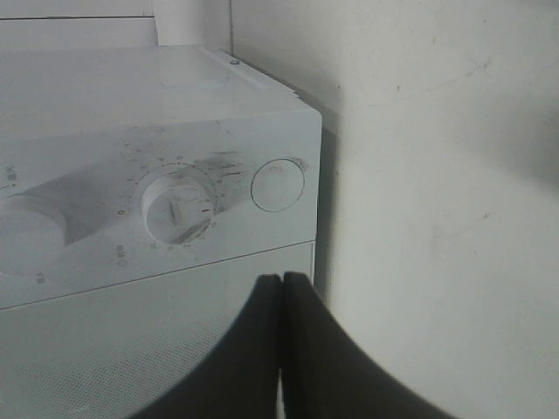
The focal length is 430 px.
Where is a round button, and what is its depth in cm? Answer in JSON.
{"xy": [278, 182], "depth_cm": 26.7}
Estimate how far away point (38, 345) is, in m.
0.252
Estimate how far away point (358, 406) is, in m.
0.062
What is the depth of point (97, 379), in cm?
27.7
